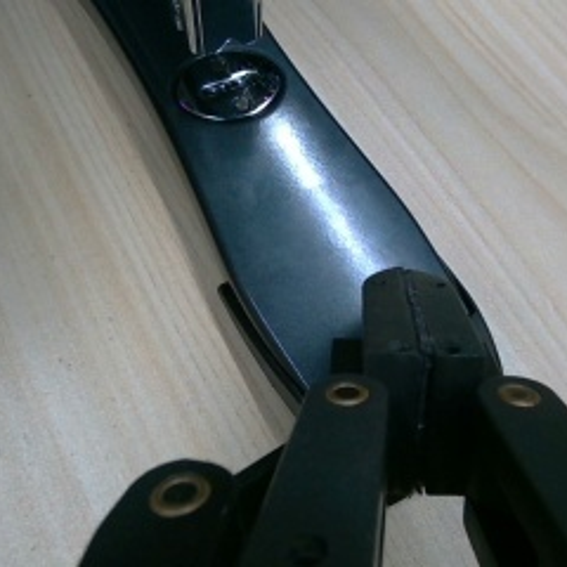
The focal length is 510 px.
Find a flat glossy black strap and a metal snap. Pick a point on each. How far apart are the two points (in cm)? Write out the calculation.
Flat glossy black strap: pixel (317, 225), depth ~ 12.4 cm
Metal snap: pixel (227, 81), depth ~ 13.5 cm
Offset across the image ~ 4.6 cm
Depth offset = 13.5 - 12.4 = 1.1 cm
Straight-line distance = sqrt(offset across the image**2 + depth offset**2) = sqrt(4.6**2 + 1.1**2) = 4.7 cm
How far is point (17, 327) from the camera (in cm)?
11.7
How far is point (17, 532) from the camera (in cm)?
10.2
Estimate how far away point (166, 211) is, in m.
0.134
